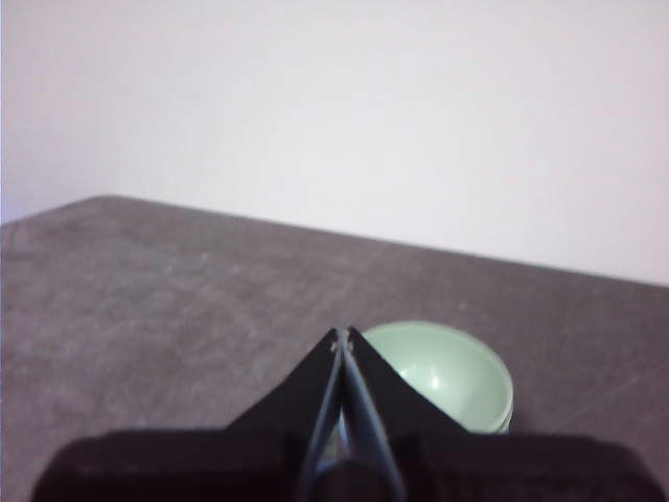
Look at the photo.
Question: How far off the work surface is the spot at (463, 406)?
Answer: roughly 4 centimeters

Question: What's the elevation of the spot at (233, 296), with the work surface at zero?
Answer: roughly 0 centimeters

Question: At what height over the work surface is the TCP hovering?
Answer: roughly 24 centimeters

